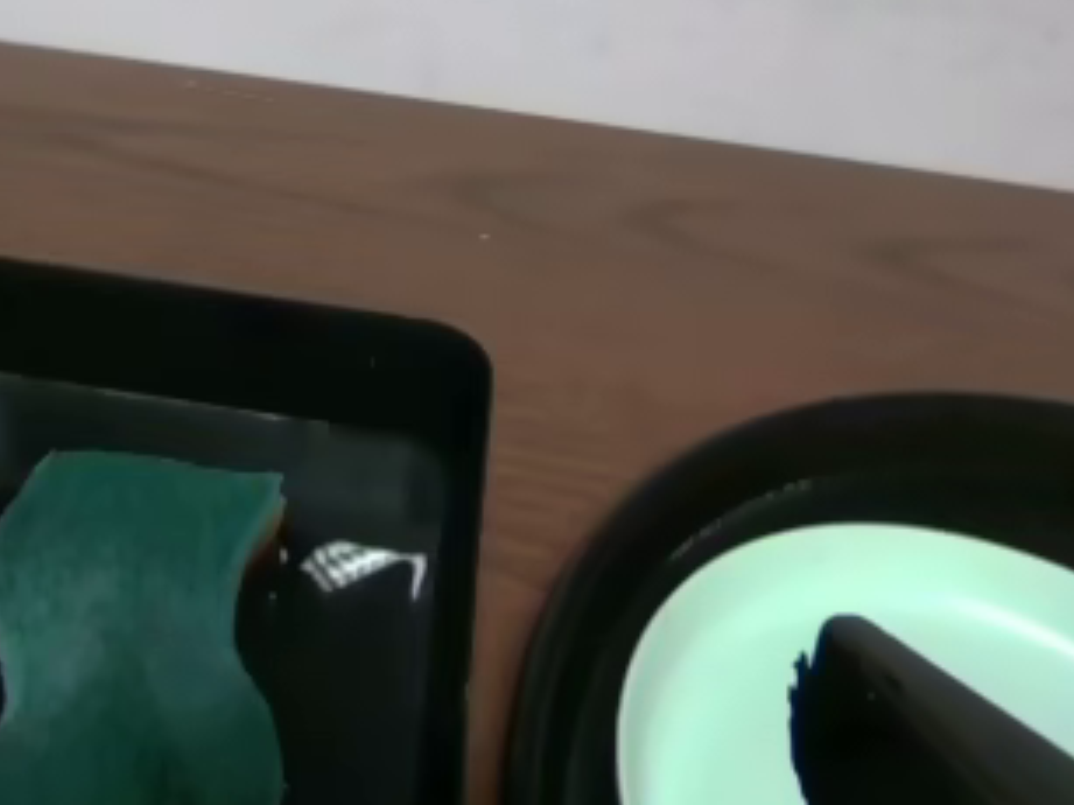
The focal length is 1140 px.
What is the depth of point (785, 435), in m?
0.370
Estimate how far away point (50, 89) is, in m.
0.589
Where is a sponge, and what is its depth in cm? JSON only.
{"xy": [131, 792], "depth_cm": 22.7}
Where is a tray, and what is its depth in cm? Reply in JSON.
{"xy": [8, 362], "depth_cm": 38.1}
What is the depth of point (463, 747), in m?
0.256
